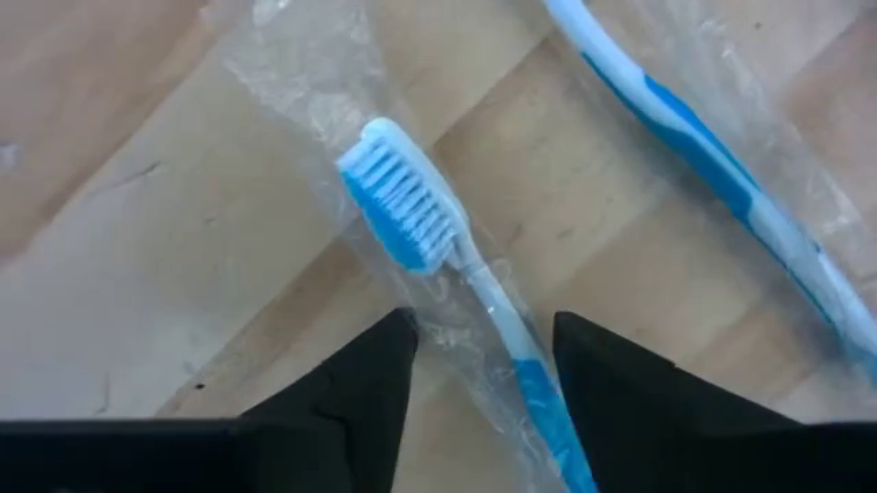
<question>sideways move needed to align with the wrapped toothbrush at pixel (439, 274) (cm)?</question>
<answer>1 left</answer>
